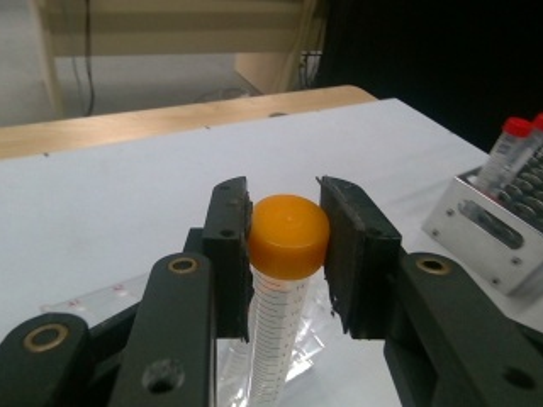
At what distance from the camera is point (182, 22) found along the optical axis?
149.8cm

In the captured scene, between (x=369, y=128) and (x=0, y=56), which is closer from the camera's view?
(x=369, y=128)

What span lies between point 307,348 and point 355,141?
348 mm

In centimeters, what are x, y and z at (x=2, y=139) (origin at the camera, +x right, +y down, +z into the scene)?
(-32.2, -7.6, 41.6)

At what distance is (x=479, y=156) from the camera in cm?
59.0

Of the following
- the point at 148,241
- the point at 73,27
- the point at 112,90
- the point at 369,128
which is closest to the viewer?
the point at 148,241

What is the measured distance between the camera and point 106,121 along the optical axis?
49.1 cm

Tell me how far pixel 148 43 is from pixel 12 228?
1384 mm

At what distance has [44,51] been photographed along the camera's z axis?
1.336 meters

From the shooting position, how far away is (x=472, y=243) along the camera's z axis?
383 mm

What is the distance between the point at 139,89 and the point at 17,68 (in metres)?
0.678

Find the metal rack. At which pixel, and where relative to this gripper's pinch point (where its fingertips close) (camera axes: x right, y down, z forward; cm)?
(482, 229), offset (20.3, 1.8, 25.8)

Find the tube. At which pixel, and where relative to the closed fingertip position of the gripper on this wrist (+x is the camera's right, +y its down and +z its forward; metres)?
[289,238], offset (0.003, 0.001, -0.019)

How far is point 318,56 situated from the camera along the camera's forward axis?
1913 millimetres

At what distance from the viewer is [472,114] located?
1.095 m

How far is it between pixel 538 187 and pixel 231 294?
41.7 centimetres

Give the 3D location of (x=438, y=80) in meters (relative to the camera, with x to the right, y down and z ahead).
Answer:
(0.513, -0.380, 1.172)

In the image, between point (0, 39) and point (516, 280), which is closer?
point (516, 280)

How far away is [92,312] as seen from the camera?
26.2cm
